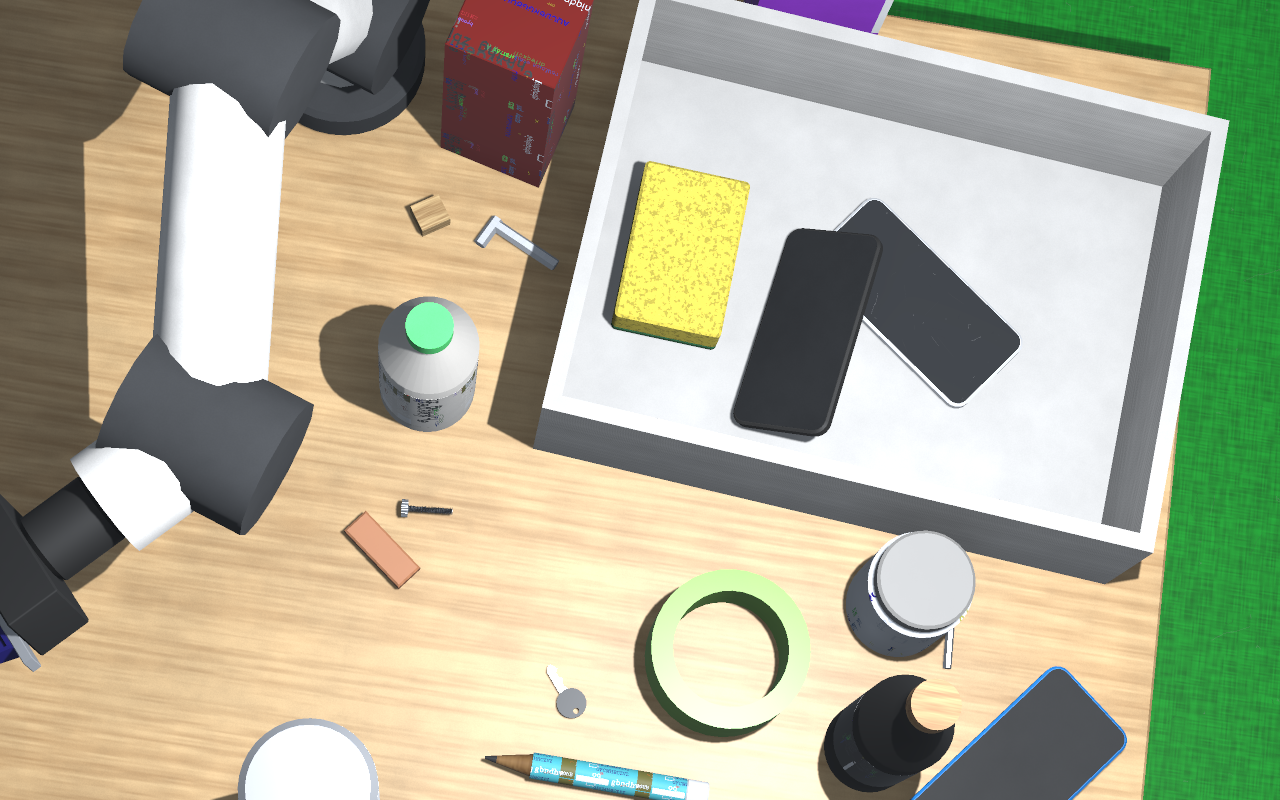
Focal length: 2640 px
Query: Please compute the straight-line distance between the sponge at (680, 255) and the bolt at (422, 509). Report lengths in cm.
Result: roughly 24 cm
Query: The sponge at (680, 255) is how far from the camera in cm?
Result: roughly 179 cm
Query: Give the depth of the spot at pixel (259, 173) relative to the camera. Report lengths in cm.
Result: roughly 150 cm
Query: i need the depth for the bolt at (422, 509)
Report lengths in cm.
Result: roughly 176 cm
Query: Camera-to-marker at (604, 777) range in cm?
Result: roughly 172 cm
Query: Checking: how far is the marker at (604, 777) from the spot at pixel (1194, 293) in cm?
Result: roughly 50 cm
